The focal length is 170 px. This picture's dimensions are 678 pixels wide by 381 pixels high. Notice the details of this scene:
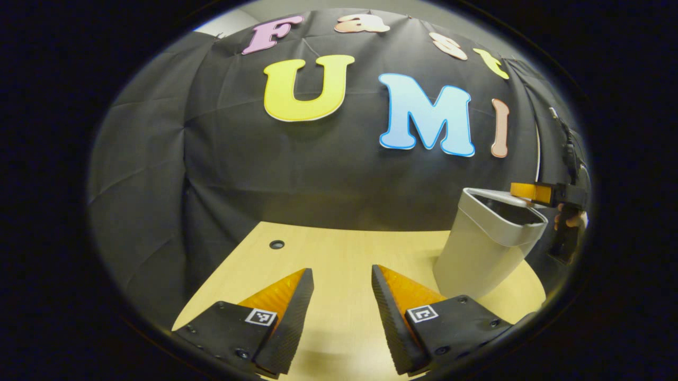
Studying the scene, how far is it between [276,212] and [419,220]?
0.544 meters

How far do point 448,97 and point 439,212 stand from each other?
461 millimetres

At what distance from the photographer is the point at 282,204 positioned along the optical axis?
0.597 meters

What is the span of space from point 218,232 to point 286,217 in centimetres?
47.2

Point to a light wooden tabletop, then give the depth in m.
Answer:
(339,254), 0.501 m

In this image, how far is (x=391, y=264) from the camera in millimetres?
452

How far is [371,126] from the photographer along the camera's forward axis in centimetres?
45.8

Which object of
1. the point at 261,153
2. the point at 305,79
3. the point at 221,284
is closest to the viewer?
the point at 221,284

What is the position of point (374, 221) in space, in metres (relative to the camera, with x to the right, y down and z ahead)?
(0.125, 0.116, 0.590)

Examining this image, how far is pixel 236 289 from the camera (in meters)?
0.317

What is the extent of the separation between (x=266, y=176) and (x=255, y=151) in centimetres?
11.2

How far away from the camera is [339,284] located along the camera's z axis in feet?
1.257

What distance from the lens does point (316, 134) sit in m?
0.486

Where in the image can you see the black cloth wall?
[158, 159]

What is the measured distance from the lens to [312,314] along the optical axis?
283 millimetres

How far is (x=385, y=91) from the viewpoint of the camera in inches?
15.97

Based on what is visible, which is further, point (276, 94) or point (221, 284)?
point (276, 94)

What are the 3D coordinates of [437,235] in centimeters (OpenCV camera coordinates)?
(38.5, 18.7, 57.1)
